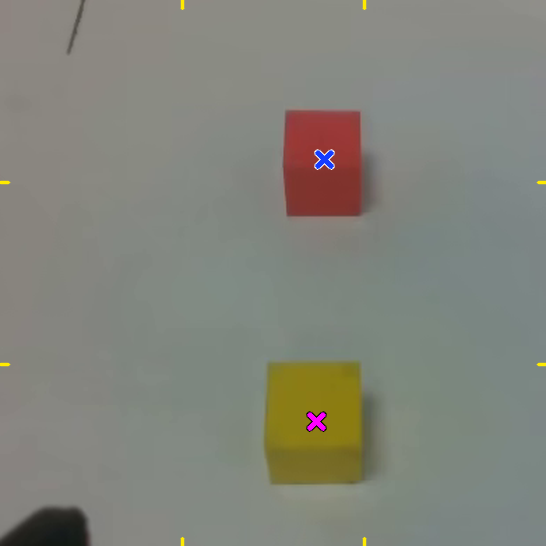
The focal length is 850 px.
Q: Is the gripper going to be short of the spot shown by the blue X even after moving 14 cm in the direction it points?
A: yes
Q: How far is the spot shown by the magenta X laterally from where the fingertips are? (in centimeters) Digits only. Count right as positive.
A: -1.1
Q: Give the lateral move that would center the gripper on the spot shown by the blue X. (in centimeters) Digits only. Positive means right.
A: -0.7
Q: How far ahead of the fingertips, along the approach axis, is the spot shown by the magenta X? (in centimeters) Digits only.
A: 20.9
